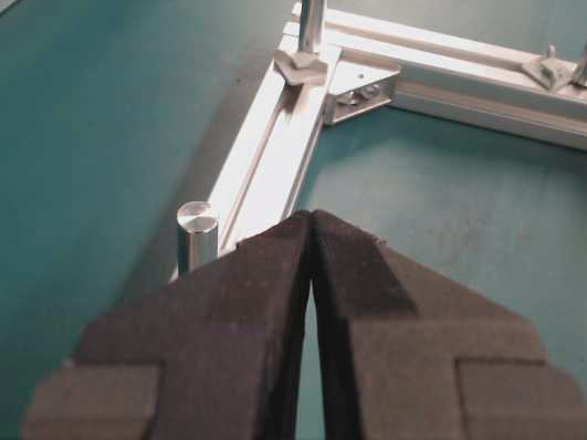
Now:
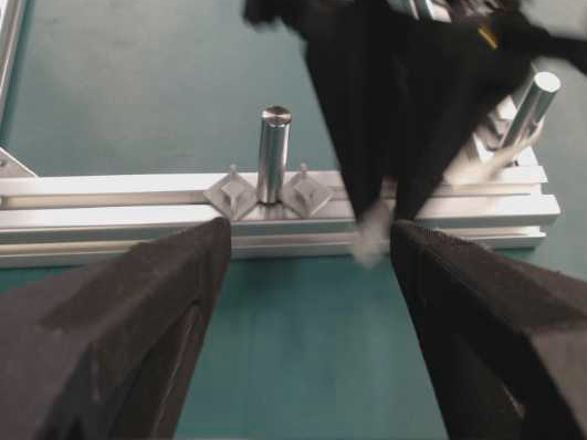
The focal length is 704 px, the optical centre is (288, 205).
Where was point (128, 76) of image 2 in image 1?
out of view
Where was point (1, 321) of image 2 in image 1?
on the gripper
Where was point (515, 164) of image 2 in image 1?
out of view
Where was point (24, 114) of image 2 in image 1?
out of view
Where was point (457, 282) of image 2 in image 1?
on the gripper
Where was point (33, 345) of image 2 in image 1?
on the gripper
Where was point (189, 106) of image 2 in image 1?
out of view
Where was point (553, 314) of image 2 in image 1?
on the gripper
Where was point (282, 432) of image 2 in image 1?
out of view
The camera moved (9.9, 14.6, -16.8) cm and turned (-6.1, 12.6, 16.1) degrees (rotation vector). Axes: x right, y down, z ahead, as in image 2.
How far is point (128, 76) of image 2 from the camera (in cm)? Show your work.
In image 1: out of view, so can't triangulate
Estimated depth ≈ 39.3 cm
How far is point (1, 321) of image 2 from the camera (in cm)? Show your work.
In image 1: it moves with the camera, so can't triangulate
Estimated depth ≈ 8.9 cm
